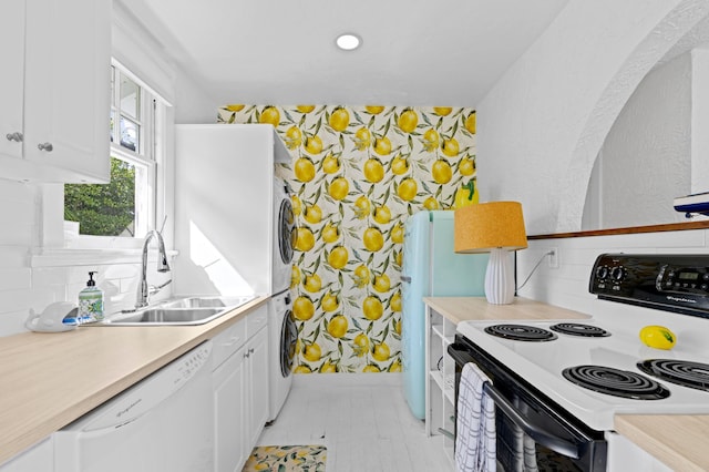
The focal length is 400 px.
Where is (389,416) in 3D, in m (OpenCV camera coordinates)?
(0.25, 1.29, 2.87)

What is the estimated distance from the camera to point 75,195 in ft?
6.07

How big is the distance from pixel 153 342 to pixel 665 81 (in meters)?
2.45

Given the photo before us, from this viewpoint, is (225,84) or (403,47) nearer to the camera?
(403,47)

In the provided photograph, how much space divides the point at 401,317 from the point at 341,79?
1950 millimetres

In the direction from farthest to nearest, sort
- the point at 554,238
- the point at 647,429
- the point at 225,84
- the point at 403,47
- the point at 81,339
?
the point at 225,84
the point at 403,47
the point at 554,238
the point at 81,339
the point at 647,429

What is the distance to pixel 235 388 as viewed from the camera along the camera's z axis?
190 cm

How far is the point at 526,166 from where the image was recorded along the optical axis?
256 centimetres

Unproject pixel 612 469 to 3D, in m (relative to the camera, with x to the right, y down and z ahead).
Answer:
(0.48, 0.43, 0.75)

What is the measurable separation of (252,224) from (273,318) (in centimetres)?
65

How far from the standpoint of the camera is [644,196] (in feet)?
6.17

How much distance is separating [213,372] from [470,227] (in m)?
1.46

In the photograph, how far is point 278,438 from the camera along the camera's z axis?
2.52 m

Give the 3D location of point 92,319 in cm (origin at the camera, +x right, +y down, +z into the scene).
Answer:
(-111, 36, 170)

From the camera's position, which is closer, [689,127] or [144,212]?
[689,127]

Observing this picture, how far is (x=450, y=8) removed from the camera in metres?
2.11

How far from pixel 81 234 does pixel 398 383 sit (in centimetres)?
265

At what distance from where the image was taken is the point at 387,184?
3.54 meters

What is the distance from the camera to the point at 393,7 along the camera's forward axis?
6.90 ft

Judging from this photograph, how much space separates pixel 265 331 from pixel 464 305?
1253 mm

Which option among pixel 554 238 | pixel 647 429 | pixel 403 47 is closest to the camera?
pixel 647 429

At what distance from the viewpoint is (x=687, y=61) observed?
1.75 metres

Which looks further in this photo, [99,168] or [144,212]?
[144,212]
